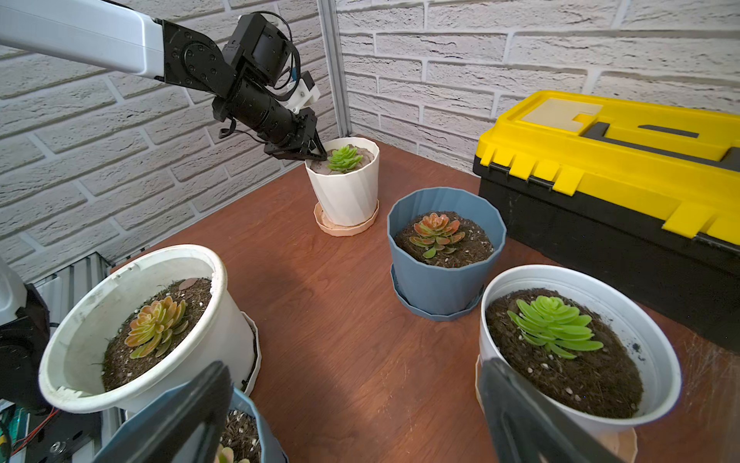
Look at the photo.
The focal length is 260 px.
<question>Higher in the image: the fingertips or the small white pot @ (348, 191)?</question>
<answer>the small white pot @ (348, 191)</answer>
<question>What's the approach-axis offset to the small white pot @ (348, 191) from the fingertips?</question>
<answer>14.3 inches</answer>
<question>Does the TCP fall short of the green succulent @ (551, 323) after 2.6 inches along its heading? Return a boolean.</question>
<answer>true</answer>
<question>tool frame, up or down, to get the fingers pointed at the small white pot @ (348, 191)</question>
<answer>down</answer>
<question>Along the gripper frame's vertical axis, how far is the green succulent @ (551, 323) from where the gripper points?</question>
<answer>down 3.4 inches</answer>
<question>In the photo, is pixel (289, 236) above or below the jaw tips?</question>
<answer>above</answer>
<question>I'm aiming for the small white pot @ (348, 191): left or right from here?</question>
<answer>left</answer>
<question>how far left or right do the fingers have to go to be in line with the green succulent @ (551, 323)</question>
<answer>right 6.8 inches</answer>
